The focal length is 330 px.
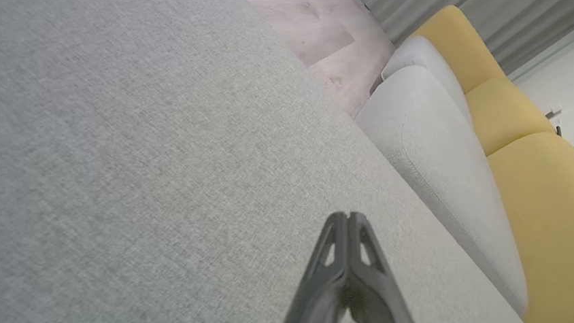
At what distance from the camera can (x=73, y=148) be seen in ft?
0.488

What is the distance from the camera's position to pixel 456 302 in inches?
11.38

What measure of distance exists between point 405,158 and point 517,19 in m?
3.270

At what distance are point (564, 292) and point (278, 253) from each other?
89.0cm

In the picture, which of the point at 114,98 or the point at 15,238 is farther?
the point at 114,98

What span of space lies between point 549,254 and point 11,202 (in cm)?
109.8

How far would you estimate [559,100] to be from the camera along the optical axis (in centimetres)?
198.8

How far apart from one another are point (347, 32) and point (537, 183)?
1539 millimetres

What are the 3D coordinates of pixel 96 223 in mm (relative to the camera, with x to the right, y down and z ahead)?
(-72, 24, 137)

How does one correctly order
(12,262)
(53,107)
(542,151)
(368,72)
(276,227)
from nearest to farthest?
(12,262) < (53,107) < (276,227) < (542,151) < (368,72)

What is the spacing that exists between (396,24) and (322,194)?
354.0cm

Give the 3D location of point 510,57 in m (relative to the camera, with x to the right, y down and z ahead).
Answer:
(2.187, -1.047, 3.041)

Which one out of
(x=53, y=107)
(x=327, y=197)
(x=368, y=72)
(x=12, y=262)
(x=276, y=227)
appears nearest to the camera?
(x=12, y=262)

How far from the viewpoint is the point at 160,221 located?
154 millimetres

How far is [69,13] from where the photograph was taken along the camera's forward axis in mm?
192

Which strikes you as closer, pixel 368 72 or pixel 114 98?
pixel 114 98

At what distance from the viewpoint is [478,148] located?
1.254 meters

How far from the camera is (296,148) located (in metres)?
0.257

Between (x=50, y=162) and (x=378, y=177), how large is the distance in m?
0.273

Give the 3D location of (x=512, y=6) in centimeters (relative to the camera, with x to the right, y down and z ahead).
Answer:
(207.3, -145.8, 288.0)

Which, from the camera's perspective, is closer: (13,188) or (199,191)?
(13,188)

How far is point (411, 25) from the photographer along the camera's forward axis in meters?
3.271

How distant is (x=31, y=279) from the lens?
11.4cm
